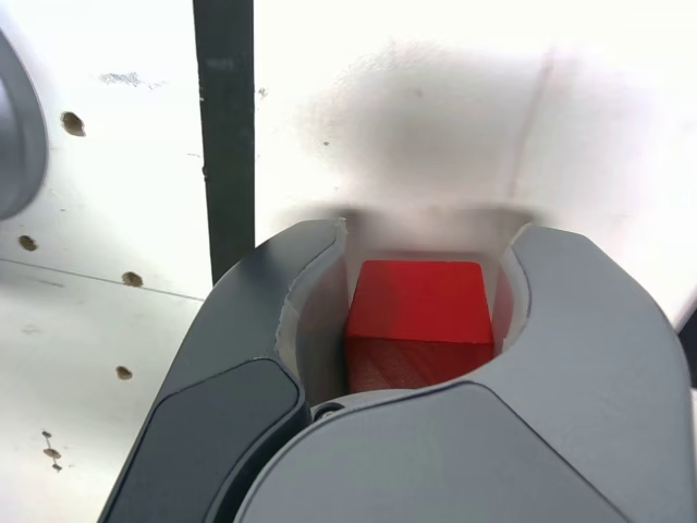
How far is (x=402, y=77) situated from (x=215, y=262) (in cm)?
10.6

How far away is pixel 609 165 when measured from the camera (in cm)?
13.8

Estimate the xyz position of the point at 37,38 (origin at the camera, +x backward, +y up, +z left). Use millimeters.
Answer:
(-147, 78, 107)

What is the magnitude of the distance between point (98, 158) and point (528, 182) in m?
0.162

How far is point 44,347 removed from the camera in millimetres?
230

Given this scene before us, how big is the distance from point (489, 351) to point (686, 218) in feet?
0.300

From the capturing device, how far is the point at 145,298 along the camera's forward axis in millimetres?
200

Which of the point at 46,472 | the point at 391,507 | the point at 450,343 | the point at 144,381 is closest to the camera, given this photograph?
the point at 391,507

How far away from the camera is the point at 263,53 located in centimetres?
13.8

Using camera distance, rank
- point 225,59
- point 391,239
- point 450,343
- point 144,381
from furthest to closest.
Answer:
point 144,381 > point 391,239 > point 225,59 > point 450,343

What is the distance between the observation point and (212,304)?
0.091 m

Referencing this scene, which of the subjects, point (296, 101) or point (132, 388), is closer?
point (296, 101)

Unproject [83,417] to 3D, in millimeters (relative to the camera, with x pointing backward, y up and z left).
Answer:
(-259, -96, 161)

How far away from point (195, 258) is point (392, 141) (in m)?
0.098

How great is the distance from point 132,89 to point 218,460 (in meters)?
0.139

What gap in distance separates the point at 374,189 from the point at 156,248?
0.099m

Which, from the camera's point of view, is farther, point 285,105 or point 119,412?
point 119,412

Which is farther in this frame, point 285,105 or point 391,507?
point 285,105

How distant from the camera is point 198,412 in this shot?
68 millimetres

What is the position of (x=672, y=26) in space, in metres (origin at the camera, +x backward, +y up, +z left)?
(-0.118, 0.066, -0.091)

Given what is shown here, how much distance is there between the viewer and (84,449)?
277mm

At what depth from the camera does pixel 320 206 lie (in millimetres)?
162

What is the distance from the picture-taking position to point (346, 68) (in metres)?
0.136
